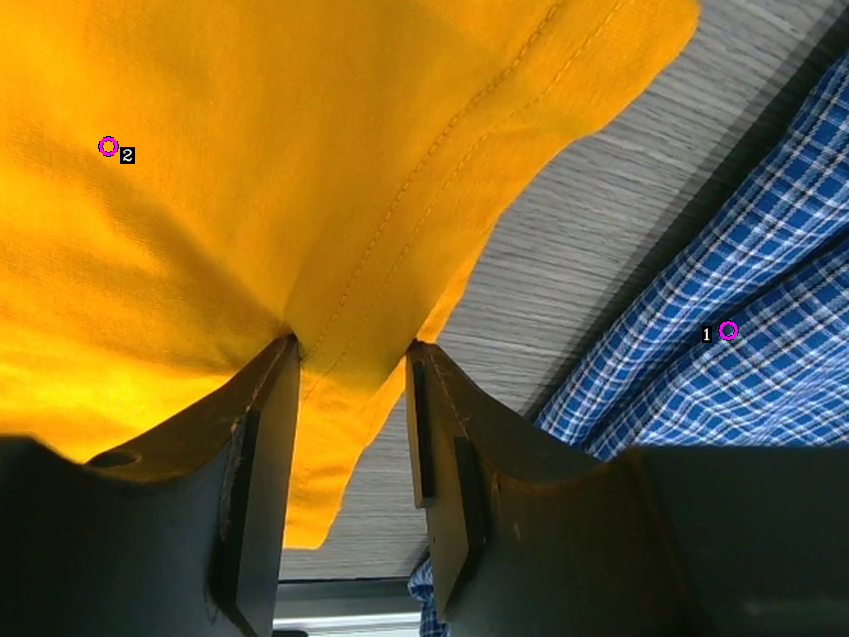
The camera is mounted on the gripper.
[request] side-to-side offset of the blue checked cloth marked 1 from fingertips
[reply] right by 99 millimeters
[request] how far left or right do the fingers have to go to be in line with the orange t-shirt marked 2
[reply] left by 46 millimeters
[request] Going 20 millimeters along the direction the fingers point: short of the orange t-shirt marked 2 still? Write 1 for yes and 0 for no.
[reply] 0
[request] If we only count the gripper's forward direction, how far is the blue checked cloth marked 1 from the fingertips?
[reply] around 9 millimeters
